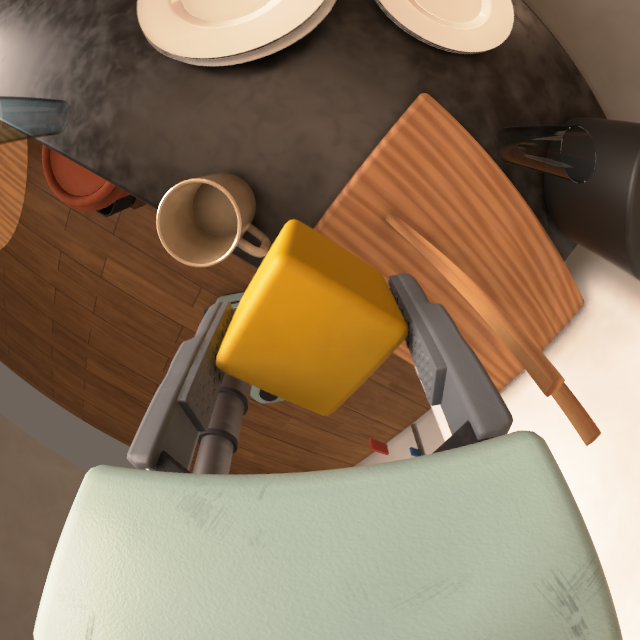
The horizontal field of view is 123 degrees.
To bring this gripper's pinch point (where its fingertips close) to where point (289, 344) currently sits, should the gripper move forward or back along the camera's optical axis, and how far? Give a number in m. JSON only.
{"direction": "back", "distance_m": 0.041}

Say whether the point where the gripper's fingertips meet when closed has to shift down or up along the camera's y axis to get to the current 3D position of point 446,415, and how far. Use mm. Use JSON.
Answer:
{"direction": "down", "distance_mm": 37}

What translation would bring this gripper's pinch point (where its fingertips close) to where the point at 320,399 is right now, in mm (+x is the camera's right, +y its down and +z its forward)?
(4, 38, -28)

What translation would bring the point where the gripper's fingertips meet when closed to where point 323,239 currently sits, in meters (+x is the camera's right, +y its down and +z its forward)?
(0.006, -0.023, -0.019)

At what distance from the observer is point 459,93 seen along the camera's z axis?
0.302 meters

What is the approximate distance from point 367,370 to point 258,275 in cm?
4.9

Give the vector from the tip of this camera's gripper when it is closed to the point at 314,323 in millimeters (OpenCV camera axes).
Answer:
(3, 10, -45)

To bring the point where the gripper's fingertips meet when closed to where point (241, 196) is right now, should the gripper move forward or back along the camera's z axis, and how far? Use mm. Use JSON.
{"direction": "forward", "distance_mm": 176}

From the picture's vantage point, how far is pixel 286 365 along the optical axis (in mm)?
98

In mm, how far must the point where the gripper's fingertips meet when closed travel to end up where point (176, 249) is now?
253

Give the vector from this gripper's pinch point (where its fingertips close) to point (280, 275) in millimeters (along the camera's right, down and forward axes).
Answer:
(-7, -3, -54)

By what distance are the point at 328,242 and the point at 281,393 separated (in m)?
0.061

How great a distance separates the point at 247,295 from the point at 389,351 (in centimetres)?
5.2

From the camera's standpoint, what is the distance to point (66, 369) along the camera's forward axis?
1686 millimetres

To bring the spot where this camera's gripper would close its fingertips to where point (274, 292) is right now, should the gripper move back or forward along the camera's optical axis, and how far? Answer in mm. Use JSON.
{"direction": "back", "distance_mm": 51}

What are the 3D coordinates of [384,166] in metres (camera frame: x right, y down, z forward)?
(0.084, -0.200, 0.348)

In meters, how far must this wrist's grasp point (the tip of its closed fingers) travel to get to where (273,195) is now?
0.301

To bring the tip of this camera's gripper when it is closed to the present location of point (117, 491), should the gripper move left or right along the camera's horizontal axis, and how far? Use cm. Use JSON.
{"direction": "left", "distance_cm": 3.1}

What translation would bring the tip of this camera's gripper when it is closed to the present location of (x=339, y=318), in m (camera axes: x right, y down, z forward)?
(0.010, 0.009, -0.046)

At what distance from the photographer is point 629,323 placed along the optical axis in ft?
1.189
